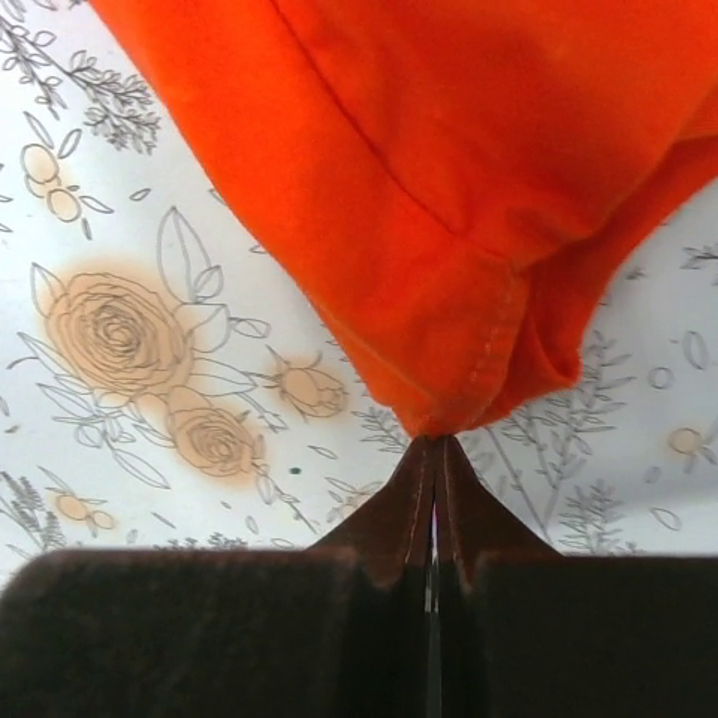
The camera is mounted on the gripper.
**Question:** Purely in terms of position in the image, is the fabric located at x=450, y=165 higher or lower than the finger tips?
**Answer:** Higher.

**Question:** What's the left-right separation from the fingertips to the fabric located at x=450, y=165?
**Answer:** Right: 3 mm.

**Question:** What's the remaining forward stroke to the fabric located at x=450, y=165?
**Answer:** 20 mm.

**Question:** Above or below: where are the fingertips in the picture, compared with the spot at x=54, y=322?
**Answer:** Below.

